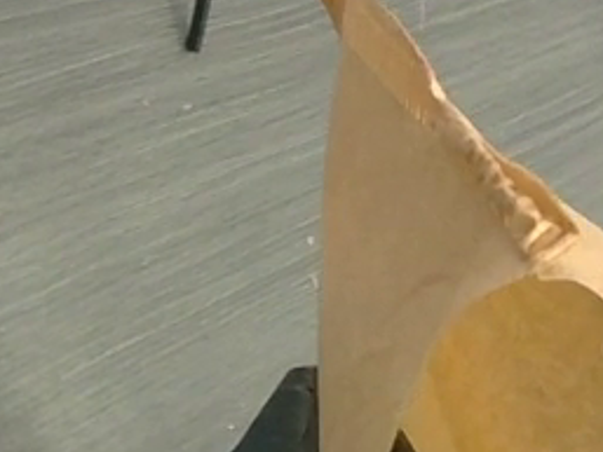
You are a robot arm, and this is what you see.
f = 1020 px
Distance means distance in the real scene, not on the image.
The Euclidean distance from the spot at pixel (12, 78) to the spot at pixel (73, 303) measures 97 mm.
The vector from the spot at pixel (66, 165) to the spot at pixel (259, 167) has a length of 101 mm.
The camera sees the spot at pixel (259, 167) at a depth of 501 mm.
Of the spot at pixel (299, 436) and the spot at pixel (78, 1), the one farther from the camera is the spot at pixel (78, 1).
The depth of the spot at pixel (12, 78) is 430 mm.
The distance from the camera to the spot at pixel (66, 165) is 438 mm.
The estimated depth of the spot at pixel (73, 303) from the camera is 430 mm.
